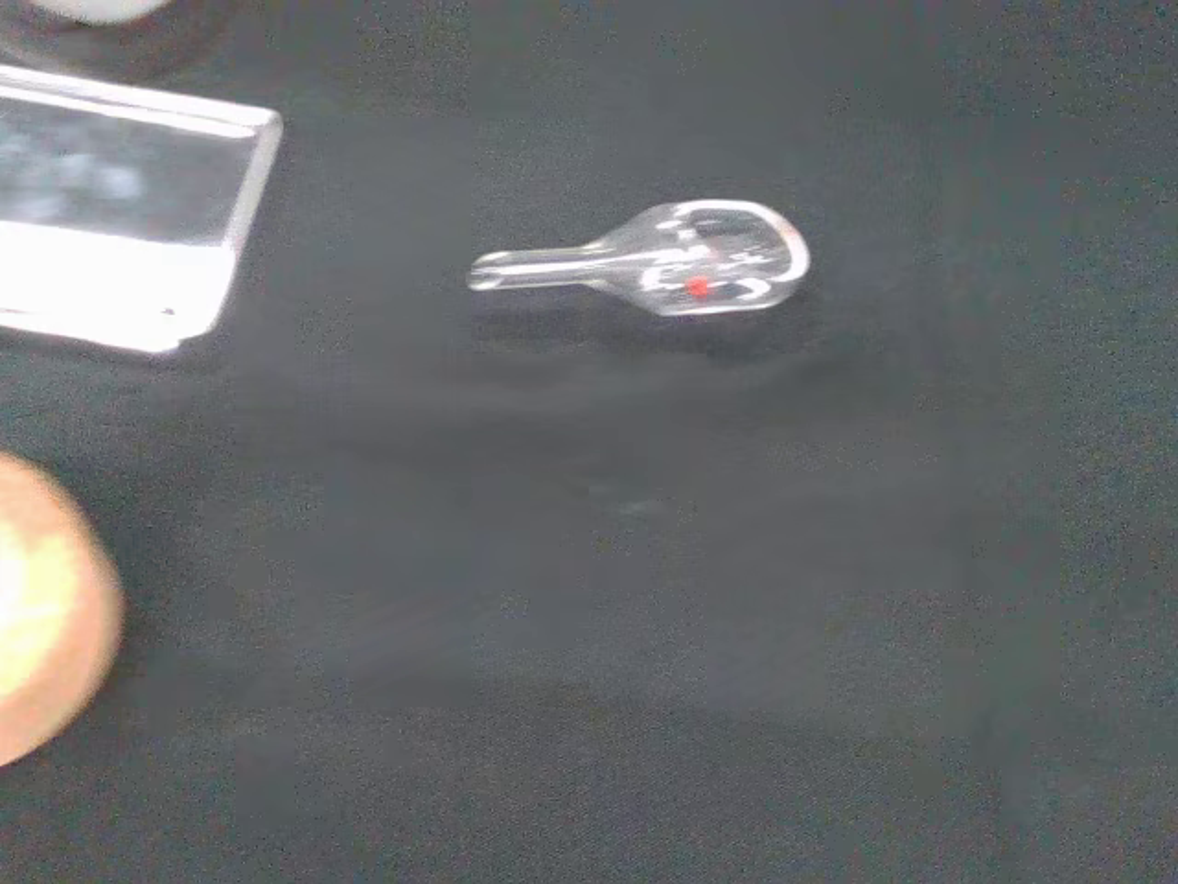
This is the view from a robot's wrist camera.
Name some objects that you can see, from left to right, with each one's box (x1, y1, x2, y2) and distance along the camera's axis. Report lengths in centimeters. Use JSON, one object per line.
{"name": "black round object", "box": [0, 0, 239, 81], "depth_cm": 40.3}
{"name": "round wooden object", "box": [0, 455, 121, 766], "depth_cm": 26.5}
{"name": "clear glass flask", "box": [468, 201, 810, 317], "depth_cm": 36.3}

